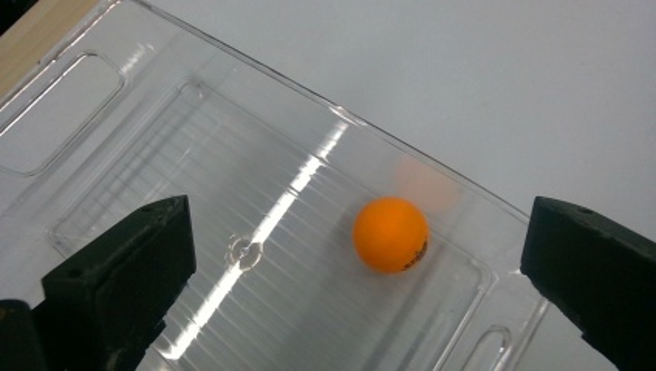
Which object has the greater depth, the bin at 101,93 or the orange ball at 390,234?

the bin

Point 533,311 is how far from the camera (meters)?

0.189 m

How much extra distance from the camera does point 477,231 have compared with point 582,319 (meters)?

0.133 m

Which is further off, point 468,144 or point 438,314?

point 468,144

How far away does point 429,155 sit from the point where this was shot (meters)?

0.222 m

distance camera point 616,209
In meters, please.

0.199 m

Report the point-to-point distance between the bin at 101,93 and point 582,319. In meters, please.

0.331 m

